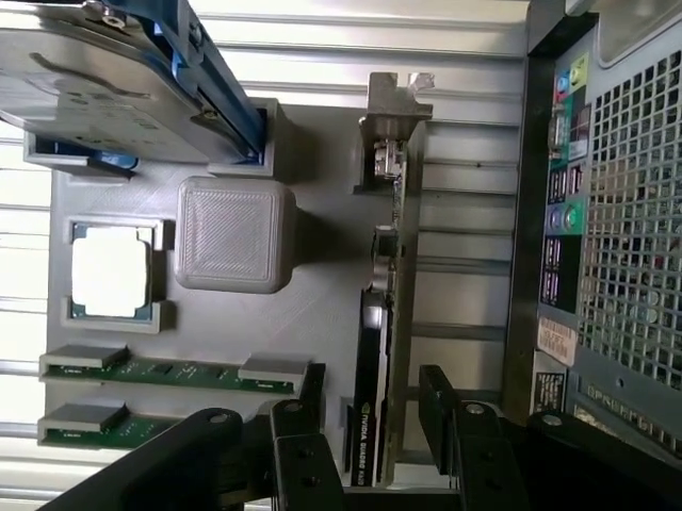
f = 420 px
The depth of the processor chip at pixel (110,272) is 23.3 cm.
The grey fixture at pixel (321,309) and the processor chip at pixel (110,272) are 12.0 cm apart.
The depth of the gpu at pixel (383,320) is 17.1 cm.
Seen from the camera, the grey fixture at pixel (321,309) lies at a depth of 24.6 cm.
From the viewpoint of this photo, the grey block at pixel (236,235) is 10.3 cm away.
The z-distance from the camera to point (372,373) is 17.2 cm.
